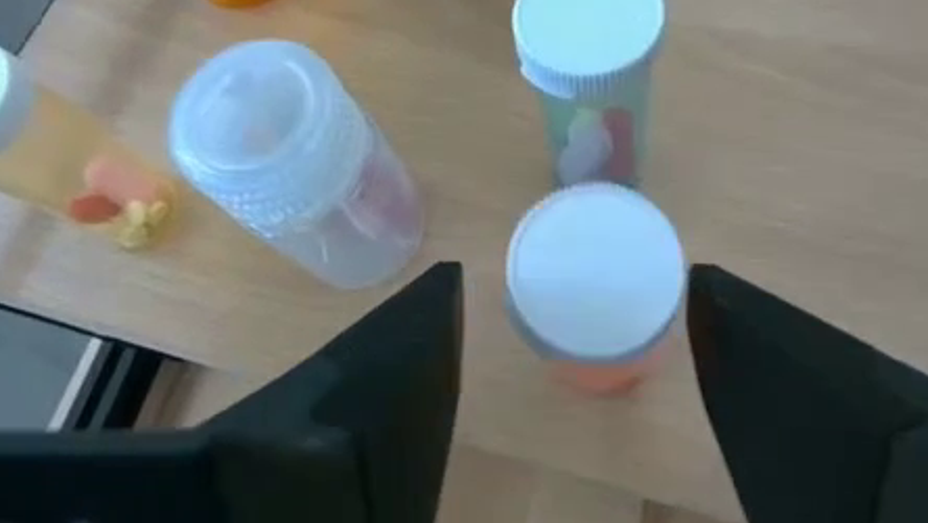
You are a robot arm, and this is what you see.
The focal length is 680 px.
**From the camera, how far is the bottle? No need to be exact. Tell me briefly.**
Roughly 10 cm from the viewpoint.

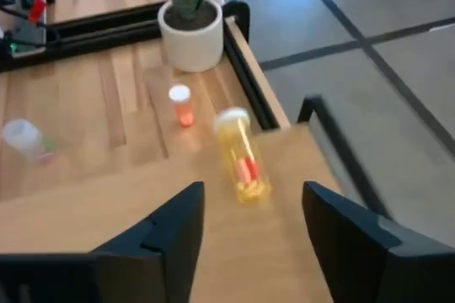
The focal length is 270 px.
**From the camera, how far is the yellow medicine bottle at (243, 160)? No need to be exact. Tell me briefly.**
Roughly 20 cm from the viewpoint.

